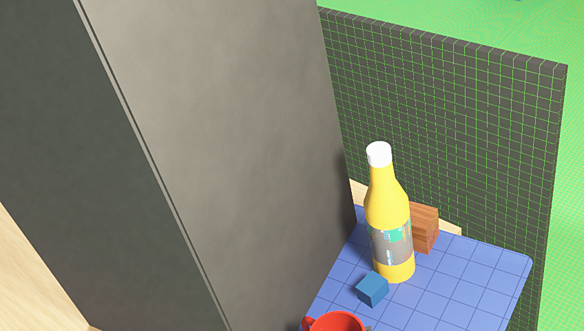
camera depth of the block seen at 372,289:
0.849 m.
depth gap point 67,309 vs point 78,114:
0.443 m.
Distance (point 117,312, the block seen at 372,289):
0.351 m.
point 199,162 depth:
0.585 m.
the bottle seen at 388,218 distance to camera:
0.793 m.
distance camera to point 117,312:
0.831 m.
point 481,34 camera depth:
2.713 m.
